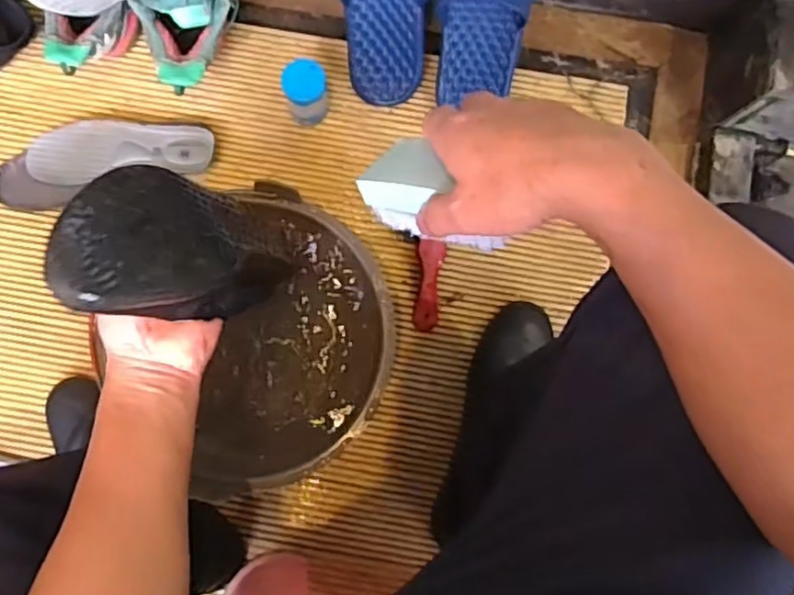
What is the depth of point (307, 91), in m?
0.773
